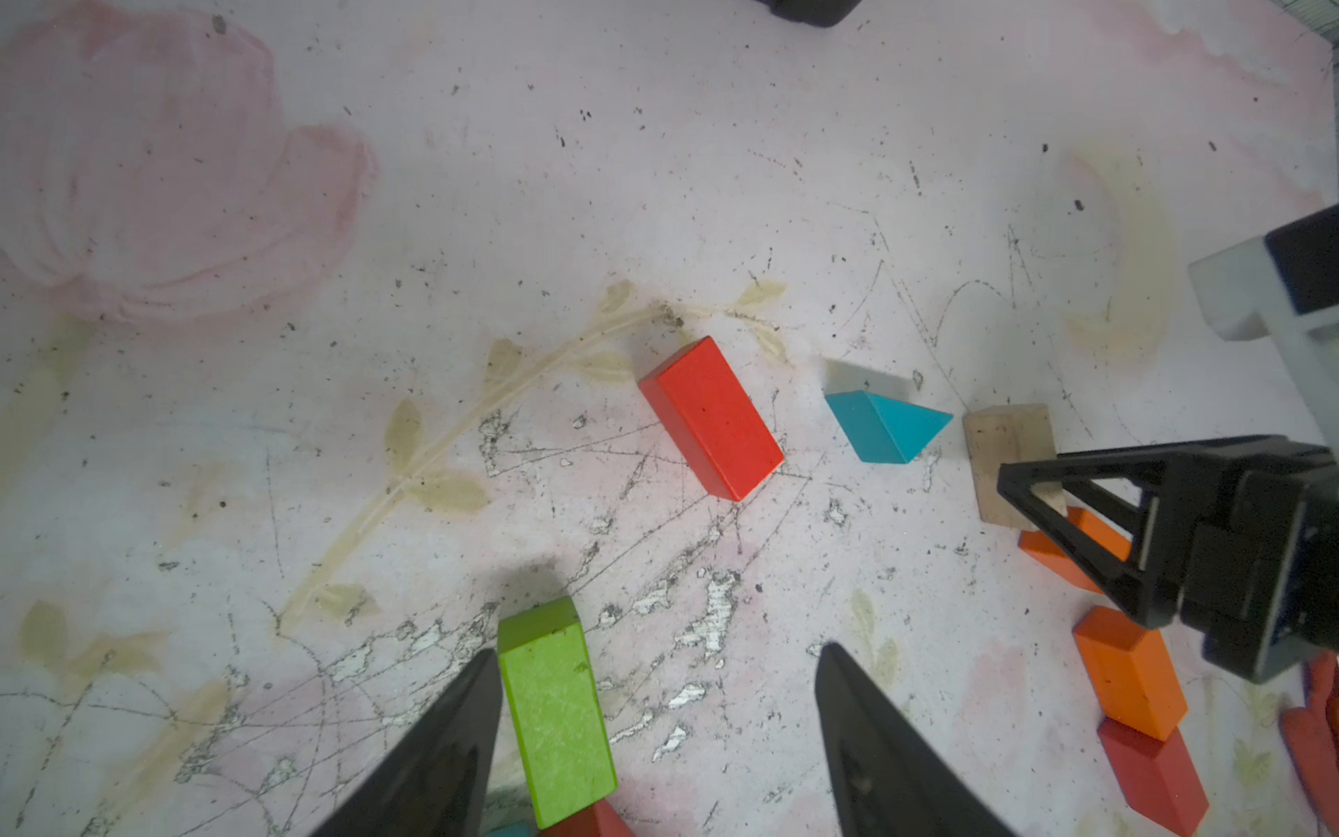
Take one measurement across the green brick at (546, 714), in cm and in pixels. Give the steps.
True span ~ 2.9 cm
Opposite edges: (514, 722), (598, 702)
Apparent span = sqrt((598 - 514)**2 + (722 - 702)**2) = 86 px
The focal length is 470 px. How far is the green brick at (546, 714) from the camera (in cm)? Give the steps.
Distance = focal length * true span / apparent span = 470 * 2.9 / 86 = 15.8 cm
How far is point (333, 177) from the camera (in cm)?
17.8
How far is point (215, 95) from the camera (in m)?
0.167
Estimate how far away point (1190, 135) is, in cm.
37.1
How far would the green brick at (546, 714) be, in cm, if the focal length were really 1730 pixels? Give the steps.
Distance = focal length * true span / apparent span = 1730 * 2.9 / 86 = 58.3 cm
